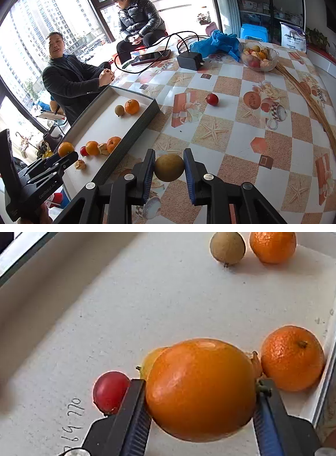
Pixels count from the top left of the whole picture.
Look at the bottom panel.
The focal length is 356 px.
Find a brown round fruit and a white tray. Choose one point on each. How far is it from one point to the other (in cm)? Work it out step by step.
Brown round fruit: pixel (227, 246), depth ≈ 25.4 cm
White tray: pixel (71, 311), depth ≈ 23.3 cm
Difference across the image ≈ 11.8 cm
Depth difference = 25.4 − 23.3 = 2.1 cm
Distance = √(difference across the image² + depth difference²) = √(11.8² + 2.1²) = 12.0 cm
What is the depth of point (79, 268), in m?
0.26
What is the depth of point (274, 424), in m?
0.09
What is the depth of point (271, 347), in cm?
19.4
